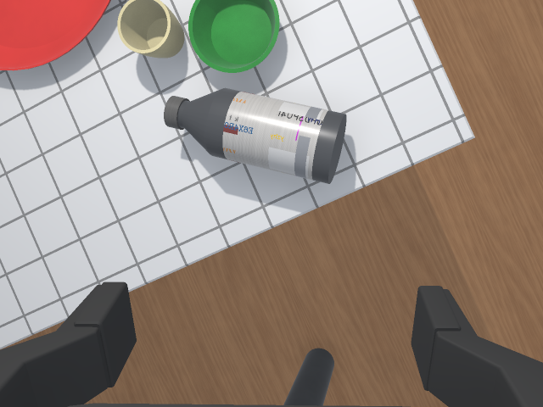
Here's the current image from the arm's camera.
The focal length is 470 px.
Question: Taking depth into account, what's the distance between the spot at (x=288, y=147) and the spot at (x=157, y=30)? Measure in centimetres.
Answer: 20

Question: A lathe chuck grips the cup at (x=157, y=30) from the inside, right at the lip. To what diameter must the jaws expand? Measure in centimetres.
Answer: 5

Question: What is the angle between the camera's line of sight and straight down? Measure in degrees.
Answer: 14

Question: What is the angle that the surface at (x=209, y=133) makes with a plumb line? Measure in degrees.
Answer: 67

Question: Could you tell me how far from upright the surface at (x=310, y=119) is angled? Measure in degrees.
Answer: 53

